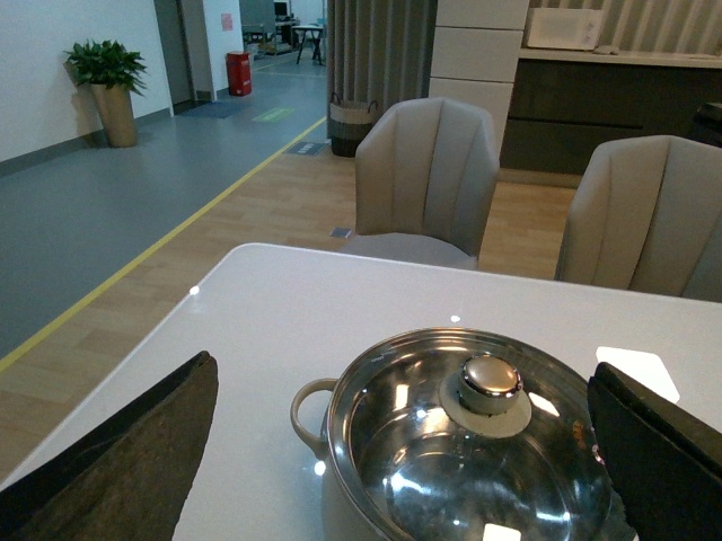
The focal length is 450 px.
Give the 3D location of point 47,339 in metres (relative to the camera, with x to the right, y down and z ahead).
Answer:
(-1.257, 0.252, 1.793)

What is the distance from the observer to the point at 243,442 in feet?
1.66

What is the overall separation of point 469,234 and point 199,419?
144.8 centimetres

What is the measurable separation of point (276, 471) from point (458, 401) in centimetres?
23.4

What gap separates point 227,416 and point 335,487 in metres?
0.26

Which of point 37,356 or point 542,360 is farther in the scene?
point 37,356

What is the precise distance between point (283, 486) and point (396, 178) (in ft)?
4.01

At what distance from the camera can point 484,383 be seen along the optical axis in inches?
13.29

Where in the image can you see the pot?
[451, 452]

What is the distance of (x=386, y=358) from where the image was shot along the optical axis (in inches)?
17.06

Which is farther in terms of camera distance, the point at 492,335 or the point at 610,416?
the point at 492,335

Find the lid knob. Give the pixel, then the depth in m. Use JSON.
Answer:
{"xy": [491, 384], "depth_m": 0.337}

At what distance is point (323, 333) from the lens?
0.70 metres

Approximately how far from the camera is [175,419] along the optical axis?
0.08 meters

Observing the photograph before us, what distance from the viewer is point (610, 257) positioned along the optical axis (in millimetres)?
1172

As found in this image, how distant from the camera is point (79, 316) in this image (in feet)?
6.33

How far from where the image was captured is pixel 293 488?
1.506 feet

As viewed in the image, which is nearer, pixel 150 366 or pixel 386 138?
pixel 150 366

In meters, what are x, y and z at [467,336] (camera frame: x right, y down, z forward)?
(0.108, 0.060, 0.454)
